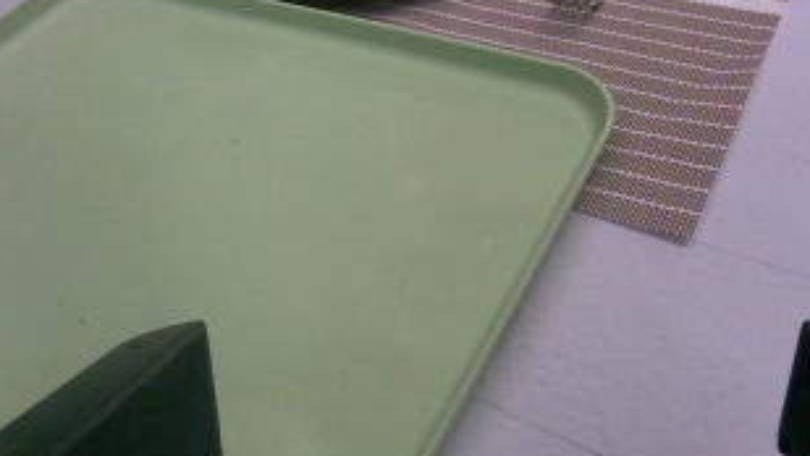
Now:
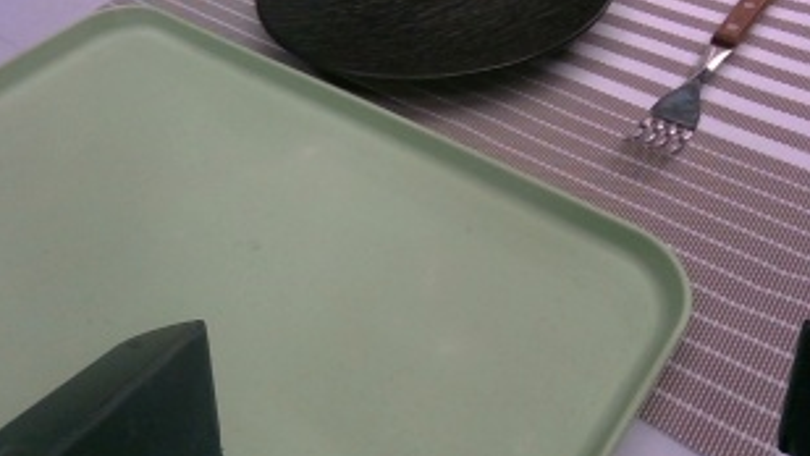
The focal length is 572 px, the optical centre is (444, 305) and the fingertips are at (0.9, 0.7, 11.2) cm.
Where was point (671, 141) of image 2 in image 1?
out of view
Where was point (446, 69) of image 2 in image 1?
out of view
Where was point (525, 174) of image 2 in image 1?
[462, 41]
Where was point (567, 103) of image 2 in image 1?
out of view
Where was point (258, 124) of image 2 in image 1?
[220, 48]
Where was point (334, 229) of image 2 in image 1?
[301, 117]
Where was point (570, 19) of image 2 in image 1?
out of view
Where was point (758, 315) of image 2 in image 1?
[677, 120]
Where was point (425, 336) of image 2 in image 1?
[393, 184]
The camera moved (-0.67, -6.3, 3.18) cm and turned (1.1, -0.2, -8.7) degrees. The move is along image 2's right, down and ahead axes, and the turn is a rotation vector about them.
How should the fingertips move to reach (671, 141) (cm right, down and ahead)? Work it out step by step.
Match in image 1: out of view, so can't triangulate
Depth ≈ 26.9 cm
Right of the camera = (x − centre x) × depth / focal length = (671 − 444) × 26.9 / 572 = 10.7 cm
Down from the camera = (y − centre y) × depth / focal length = (141 − 305) × 26.9 / 572 = -7.7 cm
From the fingertips = (right, down, depth) − fingertips = (10.7, -7.7, 26.9) − (0.9, 0.7, 11.2) = (9.8, -8.4, 15.7) cm
Would the fingertips close on that exact spot? no
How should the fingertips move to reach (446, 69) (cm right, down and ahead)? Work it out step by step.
Match in image 1: out of view, so can't triangulate
Depth ≈ 28.0 cm
Right of the camera = (x − centre x) × depth / focal length = (446 − 444) × 28.0 / 572 = 0.1 cm
Down from the camera = (y − centre y) × depth / focal length = (69 − 305) × 28.0 / 572 = -11.6 cm
From the fingertips = (right, down, depth) − fingertips = (0.1, -11.6, 28.0) − (0.9, 0.7, 11.2) = (-0.8, -12.3, 16.8) cm
Would the fingertips close on that exact spot? no
